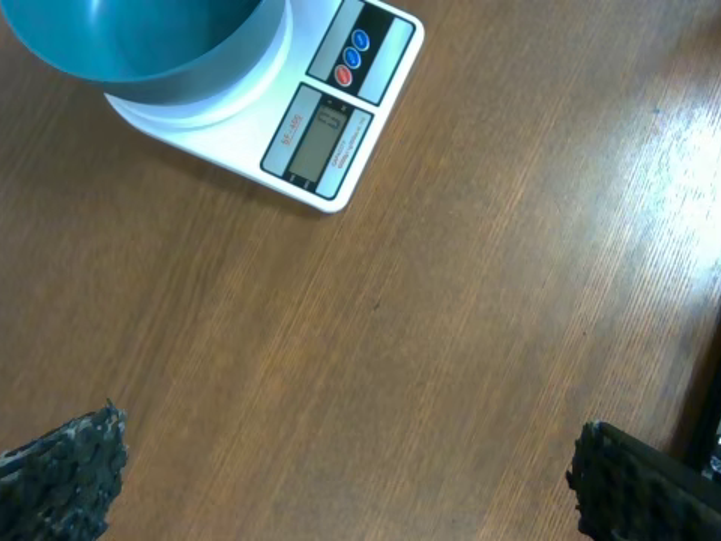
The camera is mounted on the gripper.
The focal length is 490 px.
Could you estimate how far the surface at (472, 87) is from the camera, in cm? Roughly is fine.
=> 35 cm
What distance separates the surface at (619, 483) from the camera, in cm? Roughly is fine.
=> 8 cm
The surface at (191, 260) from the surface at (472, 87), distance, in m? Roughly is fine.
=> 0.23 m
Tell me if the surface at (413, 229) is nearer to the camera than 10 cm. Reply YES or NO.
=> NO
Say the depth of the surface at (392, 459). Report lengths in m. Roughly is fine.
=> 0.31 m
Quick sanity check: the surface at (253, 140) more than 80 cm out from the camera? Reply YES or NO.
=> NO
